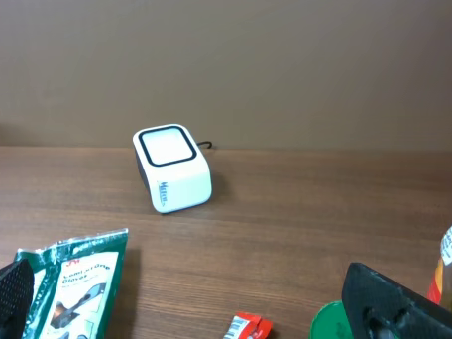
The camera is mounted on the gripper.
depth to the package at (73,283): 314mm
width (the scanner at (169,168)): 93mm
